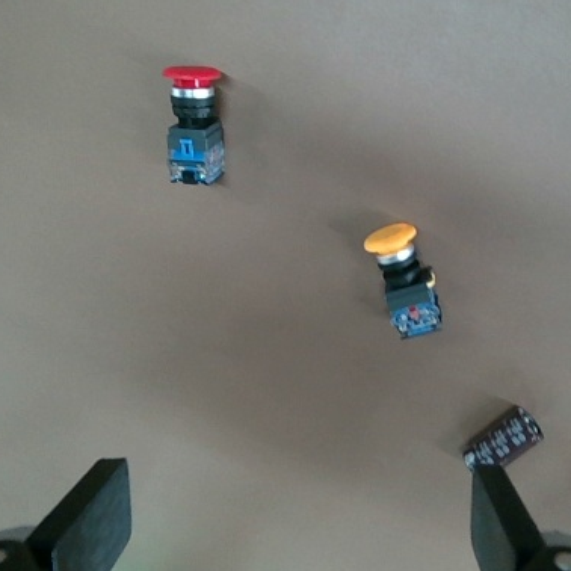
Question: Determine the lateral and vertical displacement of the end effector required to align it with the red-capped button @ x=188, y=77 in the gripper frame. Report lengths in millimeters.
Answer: 89 millimeters left; 156 millimeters up

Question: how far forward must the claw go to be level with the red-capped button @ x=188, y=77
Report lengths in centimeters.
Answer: 24 centimeters

